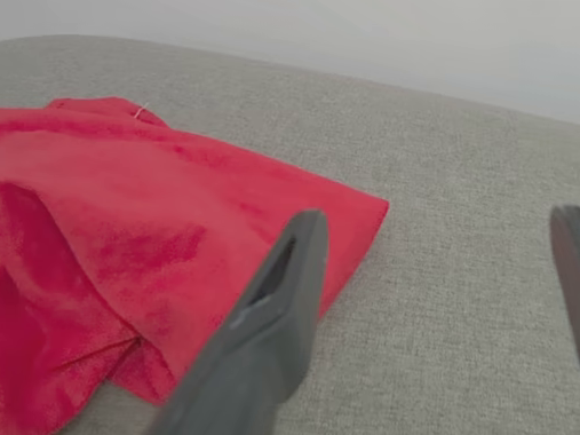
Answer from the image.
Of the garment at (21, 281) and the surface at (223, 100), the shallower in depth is the garment at (21, 281).
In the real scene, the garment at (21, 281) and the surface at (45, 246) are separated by 0.5 inches, point to point.
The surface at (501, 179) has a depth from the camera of 13.2 inches.
